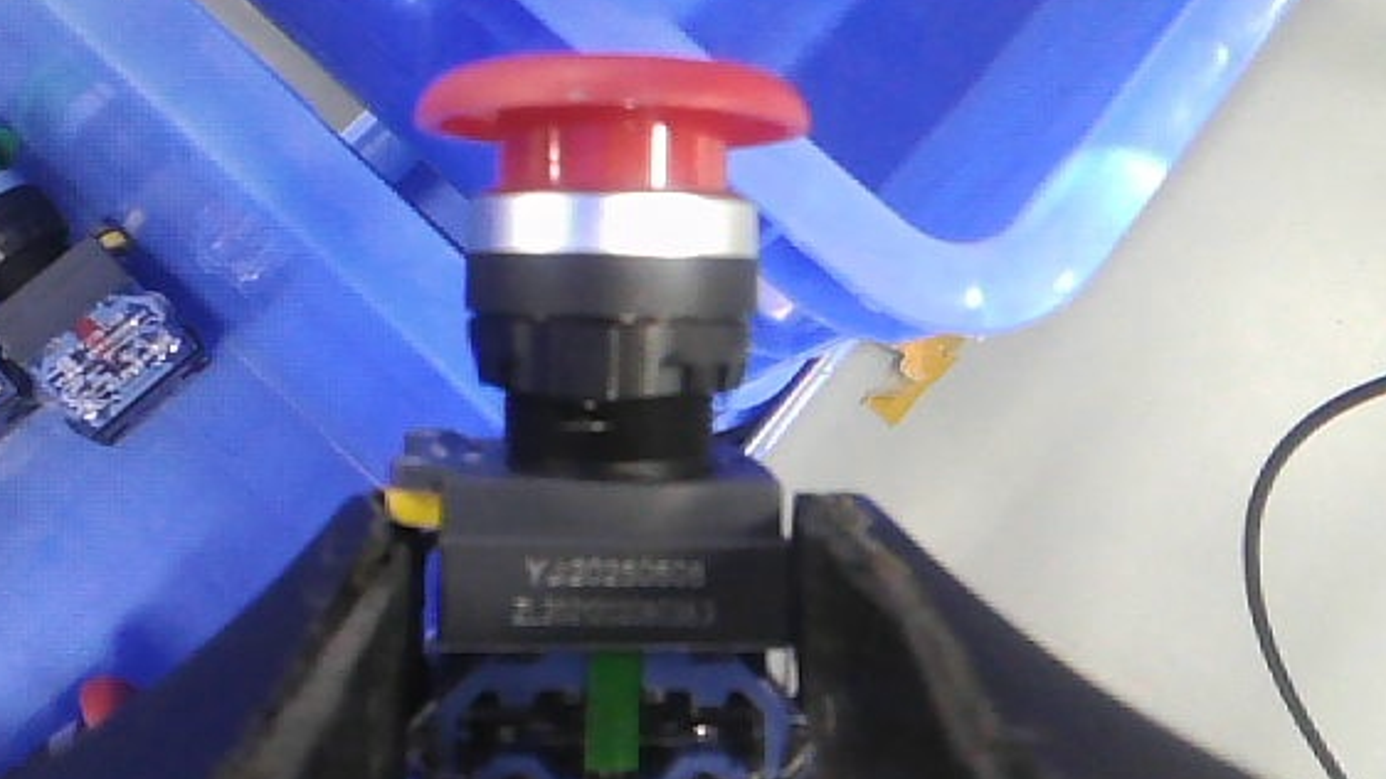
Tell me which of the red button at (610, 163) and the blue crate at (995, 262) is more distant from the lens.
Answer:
the blue crate
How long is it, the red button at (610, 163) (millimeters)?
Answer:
approximately 35 millimeters
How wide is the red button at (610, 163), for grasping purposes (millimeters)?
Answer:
approximately 11 millimeters
